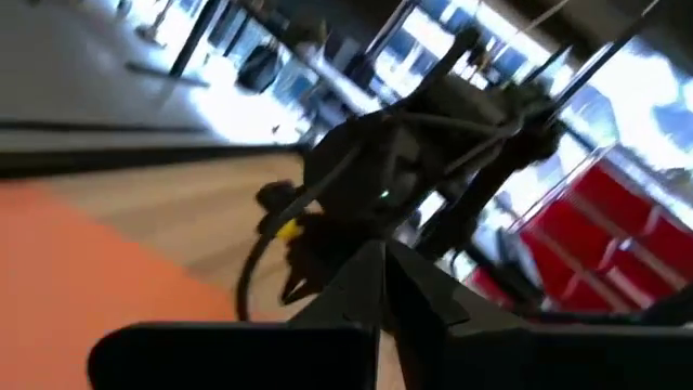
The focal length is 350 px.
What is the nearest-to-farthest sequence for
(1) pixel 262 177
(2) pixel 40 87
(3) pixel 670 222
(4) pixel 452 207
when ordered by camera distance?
(1) pixel 262 177 → (4) pixel 452 207 → (2) pixel 40 87 → (3) pixel 670 222

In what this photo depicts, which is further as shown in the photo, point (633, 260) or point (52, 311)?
point (633, 260)

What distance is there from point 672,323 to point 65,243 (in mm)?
883

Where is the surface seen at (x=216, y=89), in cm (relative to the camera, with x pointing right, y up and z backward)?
(-116.7, 95.2, -304.2)

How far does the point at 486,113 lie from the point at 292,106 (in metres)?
3.218

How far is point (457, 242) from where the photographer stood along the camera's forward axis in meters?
0.721

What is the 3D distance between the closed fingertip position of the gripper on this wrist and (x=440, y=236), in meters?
0.637

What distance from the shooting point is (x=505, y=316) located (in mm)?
61

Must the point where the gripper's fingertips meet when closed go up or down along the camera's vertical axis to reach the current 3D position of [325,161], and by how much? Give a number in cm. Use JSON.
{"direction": "up", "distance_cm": 4.5}

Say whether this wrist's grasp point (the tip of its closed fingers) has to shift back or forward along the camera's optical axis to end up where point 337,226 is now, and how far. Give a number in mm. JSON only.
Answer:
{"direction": "forward", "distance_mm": 170}

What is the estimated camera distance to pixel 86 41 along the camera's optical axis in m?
2.205

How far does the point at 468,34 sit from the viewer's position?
1.095 metres

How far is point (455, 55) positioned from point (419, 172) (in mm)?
977

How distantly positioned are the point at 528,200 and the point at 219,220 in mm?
2723

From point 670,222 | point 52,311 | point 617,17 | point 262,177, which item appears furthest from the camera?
point 617,17

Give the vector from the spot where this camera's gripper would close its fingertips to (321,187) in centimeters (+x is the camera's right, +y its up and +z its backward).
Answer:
(-3.0, 2.7, -13.7)

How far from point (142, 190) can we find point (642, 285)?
2.665m

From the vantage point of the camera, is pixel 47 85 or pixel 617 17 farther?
pixel 617 17

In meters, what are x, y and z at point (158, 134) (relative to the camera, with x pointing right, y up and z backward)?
(-1.108, 0.369, -2.017)

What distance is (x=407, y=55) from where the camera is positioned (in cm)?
314.5

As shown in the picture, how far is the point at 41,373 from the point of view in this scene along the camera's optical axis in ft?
0.727

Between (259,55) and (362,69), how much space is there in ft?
3.266

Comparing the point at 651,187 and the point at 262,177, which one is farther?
the point at 651,187

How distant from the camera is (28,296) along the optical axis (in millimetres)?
247

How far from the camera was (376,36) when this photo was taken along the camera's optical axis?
305.6 centimetres

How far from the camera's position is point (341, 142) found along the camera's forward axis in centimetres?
24.5

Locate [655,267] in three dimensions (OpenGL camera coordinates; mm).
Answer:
(1838, -411, -2081)
